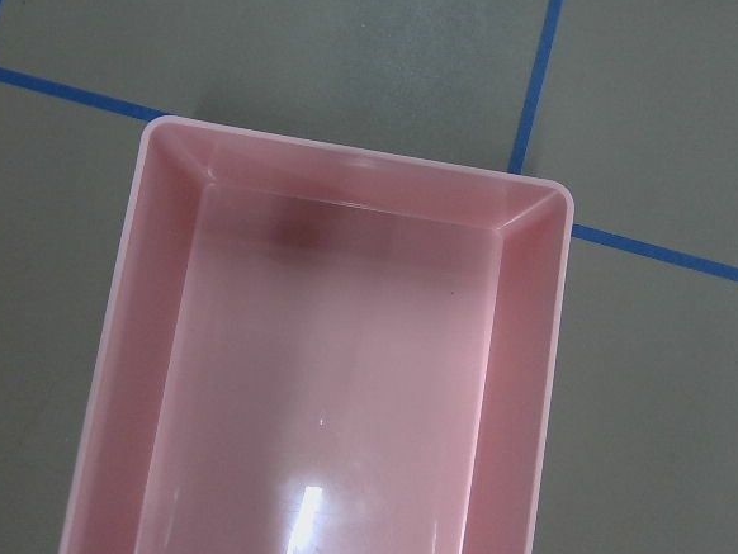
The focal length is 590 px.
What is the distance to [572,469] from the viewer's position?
0.420m

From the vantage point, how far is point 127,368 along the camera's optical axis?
0.345 metres

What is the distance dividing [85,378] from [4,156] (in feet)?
0.556

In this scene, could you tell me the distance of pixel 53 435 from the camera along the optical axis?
403 millimetres

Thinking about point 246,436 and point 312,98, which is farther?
point 312,98

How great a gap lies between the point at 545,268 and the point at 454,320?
0.302ft

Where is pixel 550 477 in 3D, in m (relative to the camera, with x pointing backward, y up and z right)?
(-0.419, -0.144, 0.130)

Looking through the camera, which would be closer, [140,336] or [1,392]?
[140,336]

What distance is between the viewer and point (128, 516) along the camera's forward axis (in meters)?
0.378

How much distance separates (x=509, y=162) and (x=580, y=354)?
0.495ft

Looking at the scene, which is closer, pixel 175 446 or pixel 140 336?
pixel 140 336

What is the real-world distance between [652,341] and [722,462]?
0.101 m

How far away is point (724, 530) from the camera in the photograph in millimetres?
422

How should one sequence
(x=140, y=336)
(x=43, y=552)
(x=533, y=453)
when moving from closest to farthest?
(x=533, y=453) → (x=140, y=336) → (x=43, y=552)

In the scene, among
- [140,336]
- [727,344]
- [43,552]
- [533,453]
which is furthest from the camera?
[727,344]

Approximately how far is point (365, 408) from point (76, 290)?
220mm

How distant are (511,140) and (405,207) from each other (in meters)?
0.101

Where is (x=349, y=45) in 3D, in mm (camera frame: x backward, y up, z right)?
(-441, 174, -15)

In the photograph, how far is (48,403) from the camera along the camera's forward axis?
40.5cm

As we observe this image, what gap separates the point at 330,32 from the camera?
0.441 meters

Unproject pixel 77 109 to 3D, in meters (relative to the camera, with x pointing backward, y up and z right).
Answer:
(-0.425, 0.121, -0.211)

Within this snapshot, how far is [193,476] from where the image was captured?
40.3 cm

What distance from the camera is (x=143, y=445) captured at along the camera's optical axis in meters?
0.386
